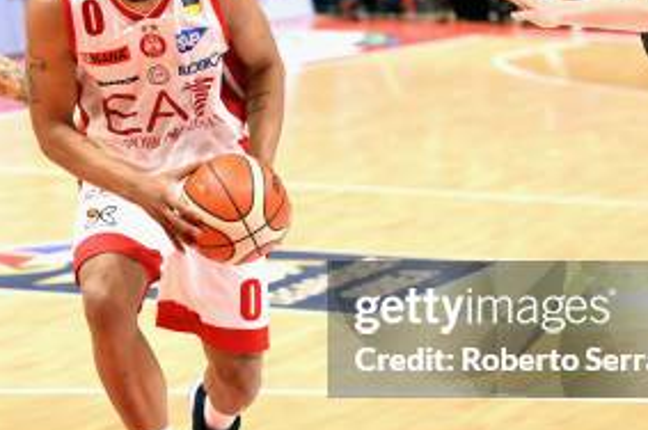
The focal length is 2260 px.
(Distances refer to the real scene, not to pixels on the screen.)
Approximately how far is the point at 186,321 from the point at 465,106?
1028cm

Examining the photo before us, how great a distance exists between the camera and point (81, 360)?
27.3 ft

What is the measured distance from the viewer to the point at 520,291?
9188mm

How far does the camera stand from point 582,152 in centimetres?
1393

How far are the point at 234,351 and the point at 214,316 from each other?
0.40ft

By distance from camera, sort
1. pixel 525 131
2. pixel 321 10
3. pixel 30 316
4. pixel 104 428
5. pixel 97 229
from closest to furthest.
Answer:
pixel 97 229 → pixel 104 428 → pixel 30 316 → pixel 525 131 → pixel 321 10

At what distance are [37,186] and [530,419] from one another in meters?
5.48

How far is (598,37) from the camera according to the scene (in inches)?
857

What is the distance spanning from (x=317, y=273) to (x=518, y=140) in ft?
15.0

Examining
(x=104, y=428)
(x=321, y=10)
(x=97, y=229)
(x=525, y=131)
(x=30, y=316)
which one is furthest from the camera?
(x=321, y=10)

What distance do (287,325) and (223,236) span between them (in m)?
3.28

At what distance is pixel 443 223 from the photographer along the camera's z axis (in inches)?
444

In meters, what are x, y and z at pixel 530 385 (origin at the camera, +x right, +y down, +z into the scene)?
(0.71, 0.59, 7.92)

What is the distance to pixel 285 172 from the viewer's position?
42.4 feet

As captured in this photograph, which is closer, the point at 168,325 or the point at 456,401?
the point at 168,325

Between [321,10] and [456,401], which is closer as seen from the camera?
[456,401]

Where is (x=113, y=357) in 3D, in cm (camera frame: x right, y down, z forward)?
(-54, 37, 580)

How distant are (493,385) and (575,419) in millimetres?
446

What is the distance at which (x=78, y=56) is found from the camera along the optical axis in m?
5.91

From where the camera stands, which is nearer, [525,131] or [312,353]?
[312,353]

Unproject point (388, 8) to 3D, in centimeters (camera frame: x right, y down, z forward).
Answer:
(68, -219, 2394)

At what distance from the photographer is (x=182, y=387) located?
7.97 metres

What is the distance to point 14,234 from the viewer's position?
10.9 m
